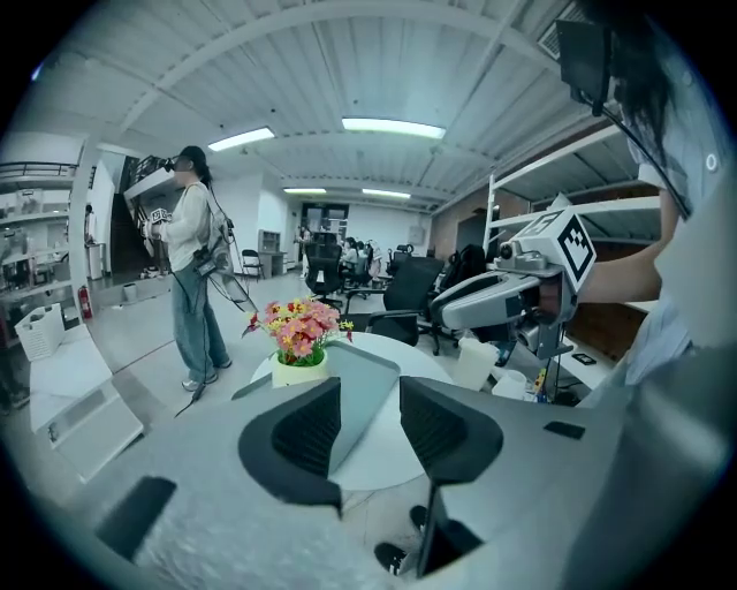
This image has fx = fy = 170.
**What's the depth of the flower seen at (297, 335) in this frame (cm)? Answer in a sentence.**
From where the picture was taken, the flower seen at (297, 335) is about 25.9 cm away.

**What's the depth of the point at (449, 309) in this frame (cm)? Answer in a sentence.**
From where the picture was taken, the point at (449, 309) is about 15.4 cm away.

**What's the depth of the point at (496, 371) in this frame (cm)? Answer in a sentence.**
From where the picture was taken, the point at (496, 371) is about 115.5 cm away.

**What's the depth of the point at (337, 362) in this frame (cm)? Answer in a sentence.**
From where the picture was taken, the point at (337, 362) is about 44.7 cm away.

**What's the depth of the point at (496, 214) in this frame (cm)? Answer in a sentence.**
From where the picture was taken, the point at (496, 214) is about 156.9 cm away.

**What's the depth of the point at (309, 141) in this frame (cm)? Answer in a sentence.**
From where the picture was taken, the point at (309, 141) is about 240.9 cm away.

